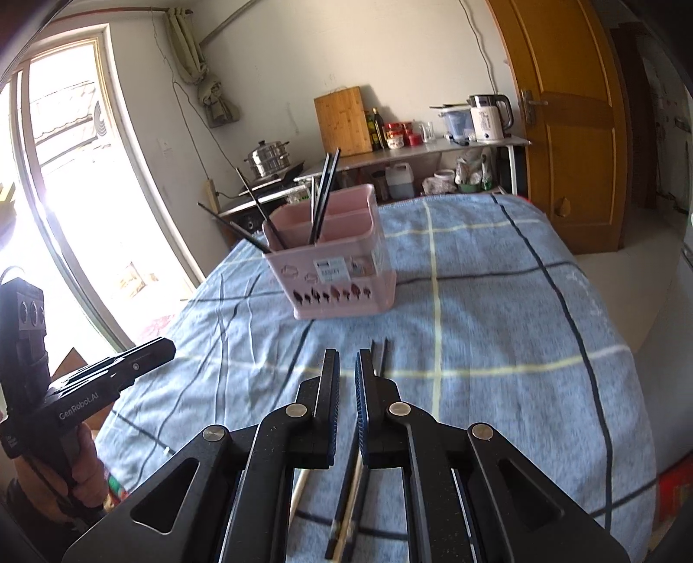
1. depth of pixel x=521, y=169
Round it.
~42 in
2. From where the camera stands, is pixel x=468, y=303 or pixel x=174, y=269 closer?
pixel x=468, y=303
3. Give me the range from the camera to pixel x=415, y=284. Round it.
~14 in
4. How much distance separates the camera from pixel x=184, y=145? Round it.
~49 in
